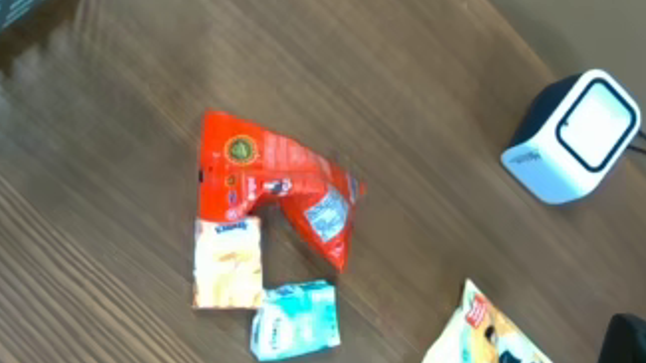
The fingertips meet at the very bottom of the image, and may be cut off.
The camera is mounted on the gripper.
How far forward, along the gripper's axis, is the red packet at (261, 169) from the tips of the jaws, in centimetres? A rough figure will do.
39 cm or so.
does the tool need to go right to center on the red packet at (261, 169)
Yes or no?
no
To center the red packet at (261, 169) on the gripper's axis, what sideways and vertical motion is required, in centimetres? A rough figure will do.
Go 1 cm to the left and 19 cm down.
